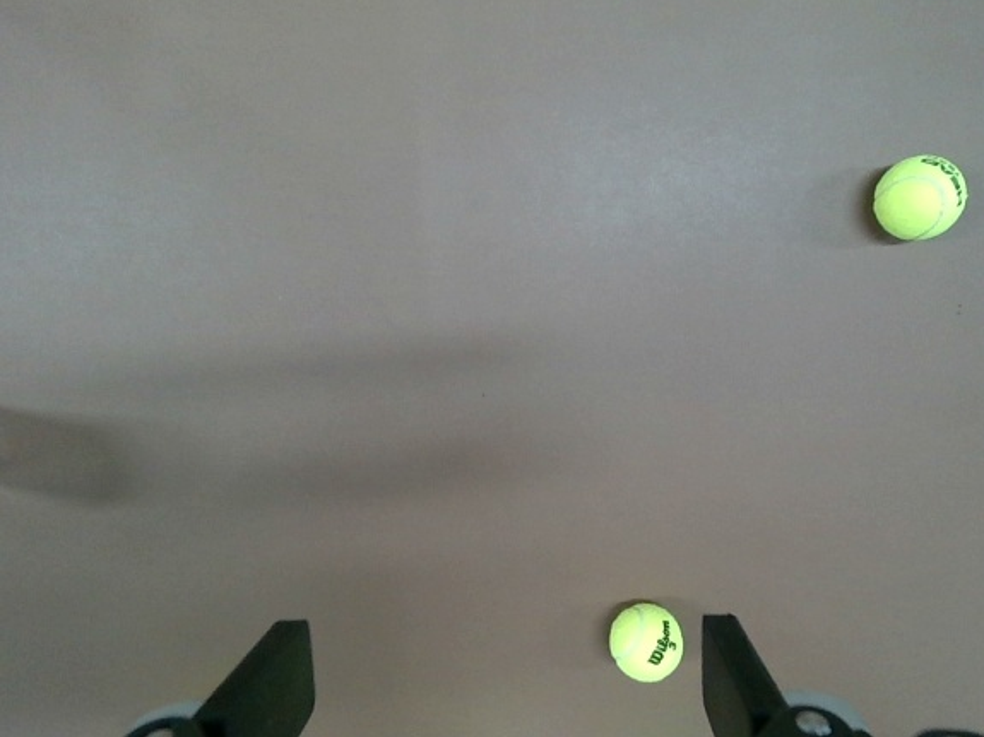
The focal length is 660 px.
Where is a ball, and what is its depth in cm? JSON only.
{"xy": [921, 195], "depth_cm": 51.3}
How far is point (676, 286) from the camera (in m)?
0.579
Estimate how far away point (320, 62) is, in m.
0.538
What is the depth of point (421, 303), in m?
0.580
